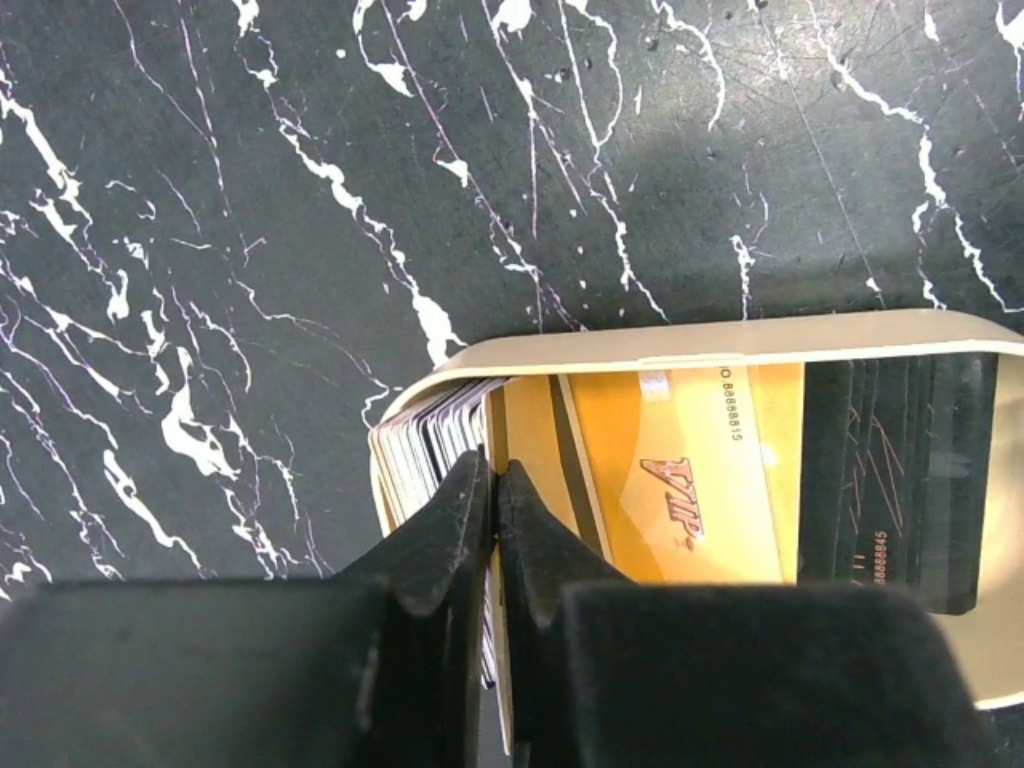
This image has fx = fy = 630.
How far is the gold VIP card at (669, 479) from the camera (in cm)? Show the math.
Actual span ≈ 5.0 cm
Edges: (596, 492), (760, 464)
Span in the image = √((760 - 596)² + (492 - 464)²) = 166 px
Depth = focal length × actual span / span in the image = 630 × 5.0 / 166 = 19.0 cm
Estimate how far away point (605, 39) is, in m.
0.172
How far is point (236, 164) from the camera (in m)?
0.216
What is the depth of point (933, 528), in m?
0.173
